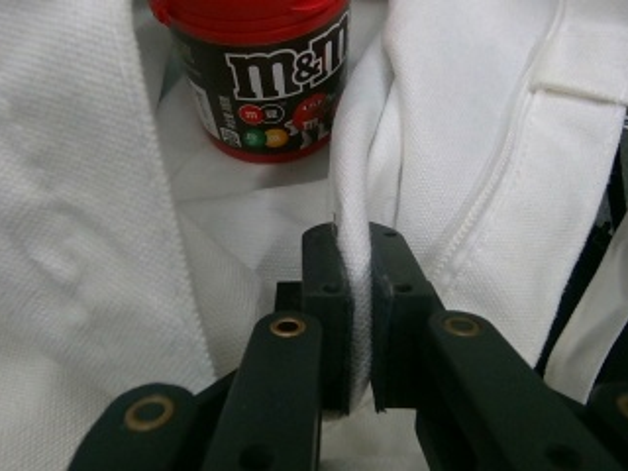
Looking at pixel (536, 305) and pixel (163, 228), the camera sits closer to pixel (163, 228).
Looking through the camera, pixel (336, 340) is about 79 mm away.
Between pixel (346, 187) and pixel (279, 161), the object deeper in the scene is pixel (279, 161).
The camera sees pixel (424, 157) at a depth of 116 mm.
